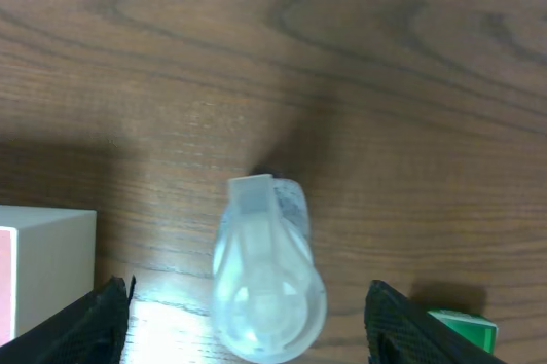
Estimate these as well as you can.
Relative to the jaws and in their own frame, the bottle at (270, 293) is 0.7 cm to the right, 0.6 cm up and 0.1 cm back.
